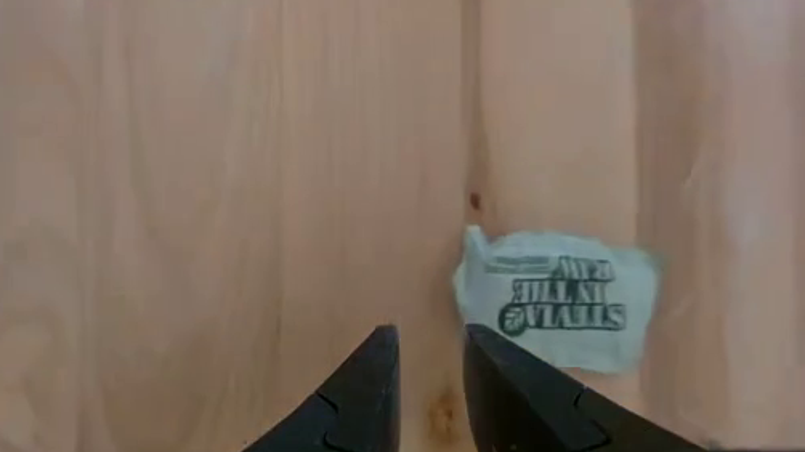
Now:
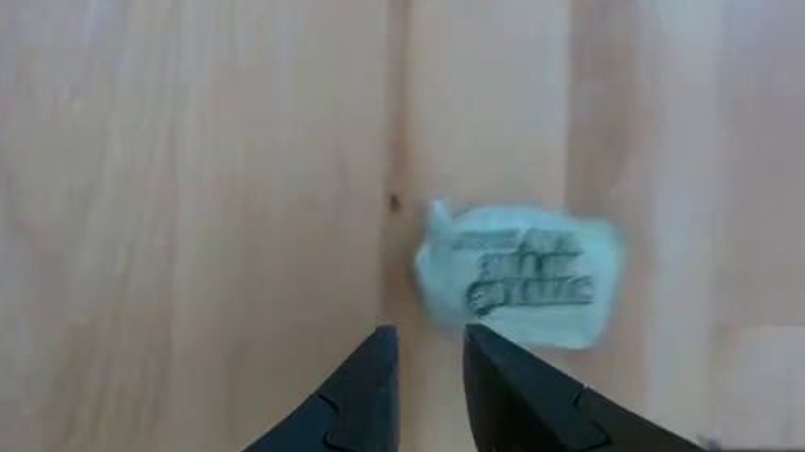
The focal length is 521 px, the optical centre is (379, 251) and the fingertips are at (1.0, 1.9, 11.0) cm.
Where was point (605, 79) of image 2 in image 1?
[671, 78]
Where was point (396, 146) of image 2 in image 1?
[474, 153]
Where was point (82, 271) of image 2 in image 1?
[205, 271]
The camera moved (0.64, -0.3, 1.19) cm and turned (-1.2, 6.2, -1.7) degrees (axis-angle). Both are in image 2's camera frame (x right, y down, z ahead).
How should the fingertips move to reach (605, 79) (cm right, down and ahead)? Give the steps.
In image 1: (671, 78)
Lens distortion: small
Without the rotation = (671, 78) rotated by (1.2, -6.2, 1.7) degrees = (607, 83)
Parallax in y = 83 - 79 = 4 px, too small to triangulate
Depth by eye ≈ 13.7 cm
Right of the camera = (x - centre x) * depth / focal length = (605 - 379) * 13.7 / 521 = 5.9 cm
Down from the camera = (y - centre y) * depth / focal length = (79 - 251) * 13.7 / 521 = -4.5 cm
From the fingertips = (right, down, depth) - fingertips = (5.9, -4.5, 13.7) - (1.0, 1.9, 11.0) = (4.9, -6.4, 2.7) cm
Between the fingers? no
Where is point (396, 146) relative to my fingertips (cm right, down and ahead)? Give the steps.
In image 1: (474, 153)
Lens distortion: small
Without the rotation = (474, 153) rotated by (1.2, -6.2, 1.7) degrees = (420, 145)
Parallax in x = 420 - 396 = 24 px
Pixels from centre = 420 - 379 = 41 px
Depth = (focal length * move right - pixels from centre * move ahead) / parallax = (521 * 0.64 - 41 * 1.19) / 24 = (333.44 - 48.79) / 24 = 284.65 / 24 = 11.9 cm
Right of the camera = (x - centre x) * depth / focal length = (396 - 379) * 11.9 / 521 = 0.4 cm
Down from the camera = (y - centre y) * depth / focal length = (146 - 251) * 11.9 / 521 = -2.4 cm
From the fingertips = (right, down, depth) - fingertips = (0.4, -2.4, 11.9) - (1.0, 1.9, 11.0) = (-0.6, -4.3, 0.9) cm
Between the fingers? no
